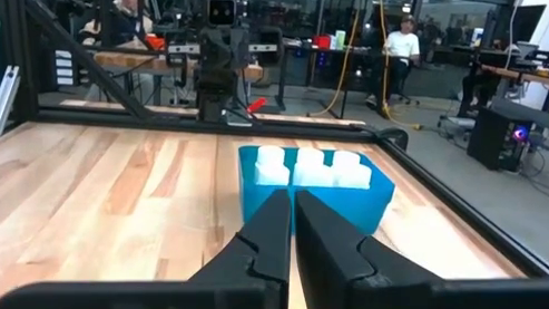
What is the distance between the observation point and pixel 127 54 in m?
1.675

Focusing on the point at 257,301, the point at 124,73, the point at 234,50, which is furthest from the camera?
the point at 124,73

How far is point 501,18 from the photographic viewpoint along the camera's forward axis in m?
3.809

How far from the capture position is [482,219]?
500mm

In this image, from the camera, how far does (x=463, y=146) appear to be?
375.1 cm

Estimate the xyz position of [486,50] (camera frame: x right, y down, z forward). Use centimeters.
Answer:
(205.0, -100.4, 352.3)

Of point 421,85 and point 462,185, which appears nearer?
point 462,185

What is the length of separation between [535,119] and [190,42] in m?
3.358

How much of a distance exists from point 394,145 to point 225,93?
370 millimetres

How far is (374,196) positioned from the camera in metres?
0.439

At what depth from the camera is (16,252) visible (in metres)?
0.348

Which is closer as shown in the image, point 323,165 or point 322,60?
point 323,165

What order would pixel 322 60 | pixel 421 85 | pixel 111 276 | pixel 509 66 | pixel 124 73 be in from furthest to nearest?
pixel 421 85 > pixel 322 60 > pixel 509 66 > pixel 124 73 > pixel 111 276

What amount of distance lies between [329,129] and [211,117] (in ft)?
0.865

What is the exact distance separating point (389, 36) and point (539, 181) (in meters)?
2.089

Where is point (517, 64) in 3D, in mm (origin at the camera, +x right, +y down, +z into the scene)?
(2321, -863, 3483)

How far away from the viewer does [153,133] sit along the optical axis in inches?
28.43

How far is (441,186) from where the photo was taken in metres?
0.590

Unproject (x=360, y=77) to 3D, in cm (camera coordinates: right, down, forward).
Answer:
(102.2, -91.9, 433.7)

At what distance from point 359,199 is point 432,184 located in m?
0.236

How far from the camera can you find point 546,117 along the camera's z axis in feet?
9.742

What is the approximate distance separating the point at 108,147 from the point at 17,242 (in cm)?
28.5

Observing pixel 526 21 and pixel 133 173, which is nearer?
pixel 133 173
